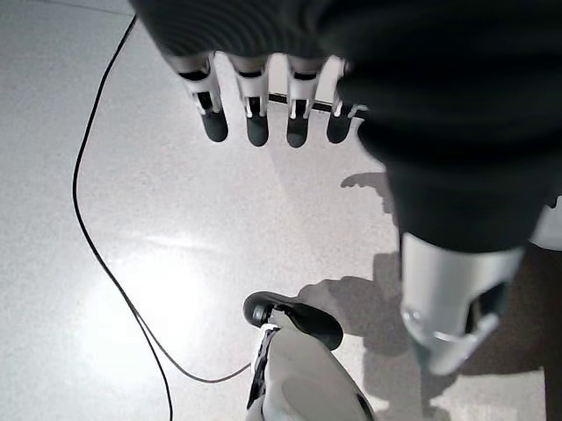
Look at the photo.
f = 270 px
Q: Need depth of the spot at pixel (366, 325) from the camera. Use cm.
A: 53.0 centimeters
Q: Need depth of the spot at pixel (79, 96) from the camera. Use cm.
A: 61.1 centimeters
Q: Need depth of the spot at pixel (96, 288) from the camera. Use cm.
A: 51.5 centimeters
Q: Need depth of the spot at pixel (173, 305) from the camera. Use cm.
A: 51.5 centimeters
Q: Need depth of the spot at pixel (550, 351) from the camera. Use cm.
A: 53.1 centimeters
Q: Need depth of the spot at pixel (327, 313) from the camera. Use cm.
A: 53.1 centimeters
